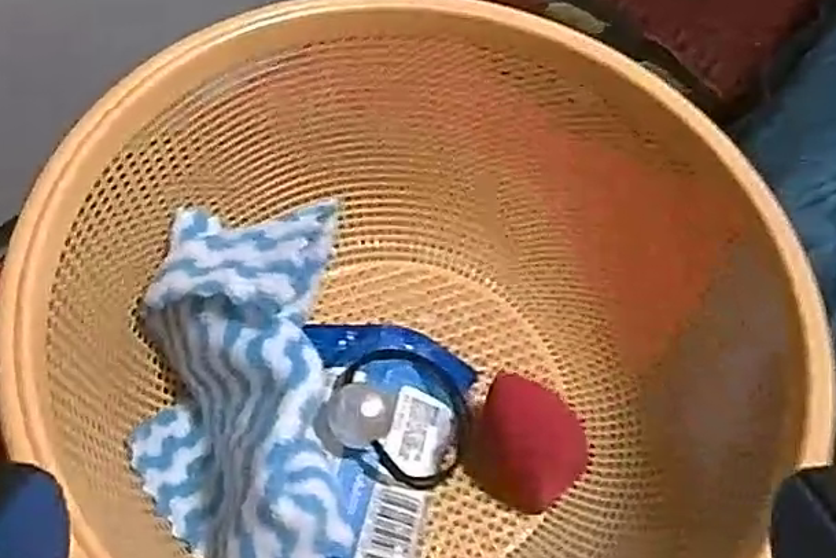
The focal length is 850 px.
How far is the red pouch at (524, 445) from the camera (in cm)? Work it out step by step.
Real size ≈ 4.7 cm
Edge pixels: (492, 495), (559, 394)
Size in pixels = sqrt((559 - 492)^2 + (495 - 394)^2) = 121 px
Distance from the camera = focal length * real size / size in pixels = 850 * 4.7 / 121 = 33.0 cm
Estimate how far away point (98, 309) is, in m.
0.274
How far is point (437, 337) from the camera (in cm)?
35.0
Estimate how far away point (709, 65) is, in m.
1.134
